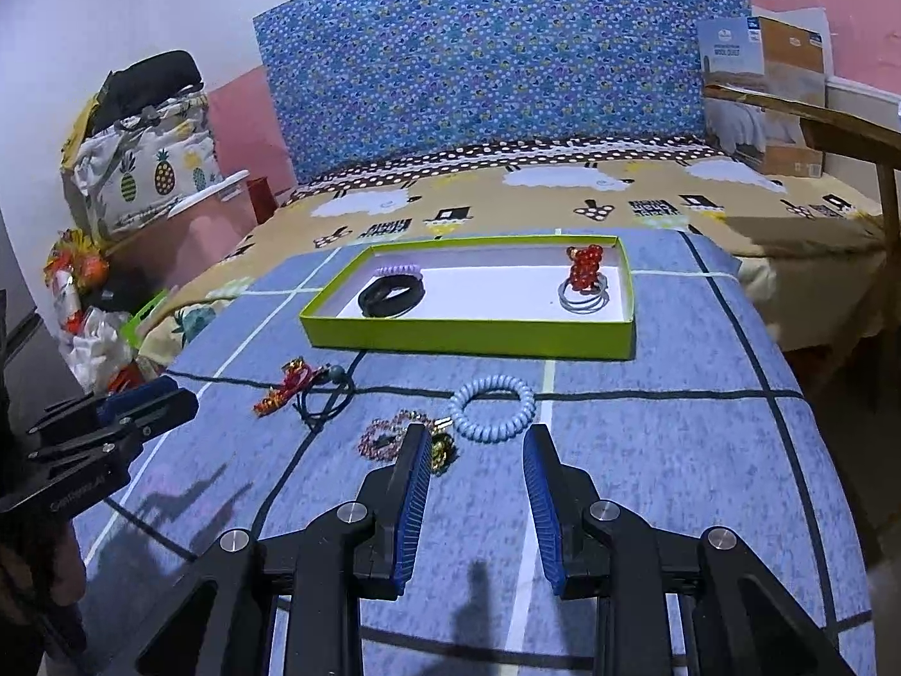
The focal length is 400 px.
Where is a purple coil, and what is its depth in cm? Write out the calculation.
Pixel: (404, 270)
Edges: (375, 269), (421, 271)
Apparent span = √((421 - 375)² + (271 - 269)²) = 46 px
Real span ≈ 4.9 cm
Depth = focal length × real span / apparent span = 400 × 4.9 / 46 = 42.6 cm
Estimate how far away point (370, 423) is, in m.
0.252
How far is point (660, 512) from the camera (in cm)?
16.8
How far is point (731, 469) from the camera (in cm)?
17.6
